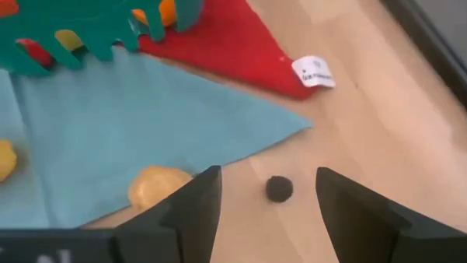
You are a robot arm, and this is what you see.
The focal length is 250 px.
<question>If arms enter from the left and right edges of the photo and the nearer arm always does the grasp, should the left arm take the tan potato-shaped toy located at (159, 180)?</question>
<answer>Yes</answer>
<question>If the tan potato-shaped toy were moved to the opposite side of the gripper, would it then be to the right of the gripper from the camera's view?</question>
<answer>Yes</answer>
